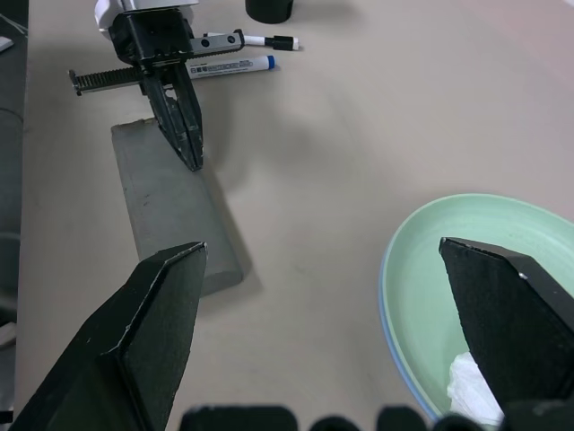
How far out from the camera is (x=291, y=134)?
314mm

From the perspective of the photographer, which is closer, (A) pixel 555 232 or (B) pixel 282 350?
(B) pixel 282 350

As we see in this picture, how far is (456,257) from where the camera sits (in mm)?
94

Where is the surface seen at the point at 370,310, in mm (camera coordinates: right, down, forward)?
(58, 62, 231)

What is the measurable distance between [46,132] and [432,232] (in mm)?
320

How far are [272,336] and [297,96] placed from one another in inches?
9.01

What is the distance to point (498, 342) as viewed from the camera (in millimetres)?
77

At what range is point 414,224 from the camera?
25.4cm

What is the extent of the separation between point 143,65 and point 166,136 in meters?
0.05

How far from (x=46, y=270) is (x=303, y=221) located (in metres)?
0.18

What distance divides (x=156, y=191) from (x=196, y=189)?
0.03 m

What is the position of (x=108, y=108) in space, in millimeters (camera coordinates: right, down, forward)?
(-154, -95, 310)

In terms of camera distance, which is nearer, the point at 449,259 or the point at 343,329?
the point at 449,259

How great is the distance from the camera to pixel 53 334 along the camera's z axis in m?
0.21

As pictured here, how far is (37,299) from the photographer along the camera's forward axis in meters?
0.22

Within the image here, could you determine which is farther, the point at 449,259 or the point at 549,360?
the point at 449,259

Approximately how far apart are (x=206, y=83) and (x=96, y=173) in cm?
14.1

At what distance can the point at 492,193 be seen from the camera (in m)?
0.30

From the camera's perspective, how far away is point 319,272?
0.799 ft

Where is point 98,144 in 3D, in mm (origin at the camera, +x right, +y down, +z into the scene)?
(-151, -58, 287)

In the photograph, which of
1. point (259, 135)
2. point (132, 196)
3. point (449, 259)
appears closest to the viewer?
point (449, 259)

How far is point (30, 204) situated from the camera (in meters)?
0.25

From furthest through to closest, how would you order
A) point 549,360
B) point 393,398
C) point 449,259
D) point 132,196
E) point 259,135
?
point 259,135
point 132,196
point 393,398
point 449,259
point 549,360
